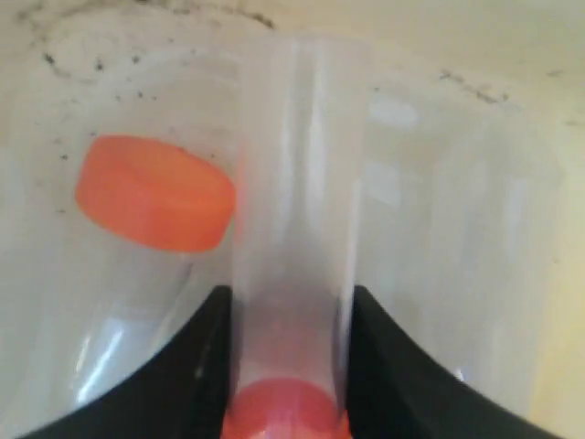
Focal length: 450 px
how far away is point [558, 161] from the camera in this shot 12.4 centimetres
Can you see whether point [204, 59] or point [495, 341] is farther from the camera? point [495, 341]
please estimate depth for point [462, 347] 13.6 centimetres
30 centimetres: is point [122, 122] farther than that from the camera? no
